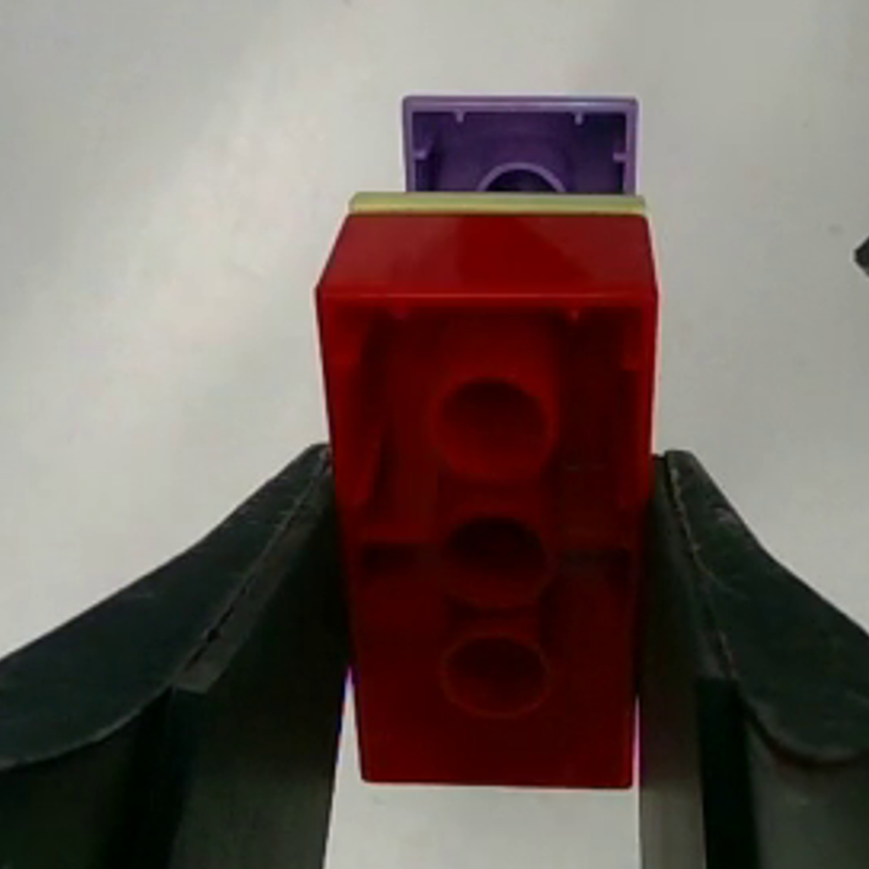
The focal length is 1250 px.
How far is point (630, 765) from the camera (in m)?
0.140
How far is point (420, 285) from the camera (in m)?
0.114
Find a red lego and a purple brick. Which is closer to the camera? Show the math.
Red lego: pixel (487, 337), depth: about 11.5 cm
Purple brick: pixel (464, 142), depth: about 16.8 cm
Depths: 11.5 < 16.8
Closer: red lego
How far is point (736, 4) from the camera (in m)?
0.471
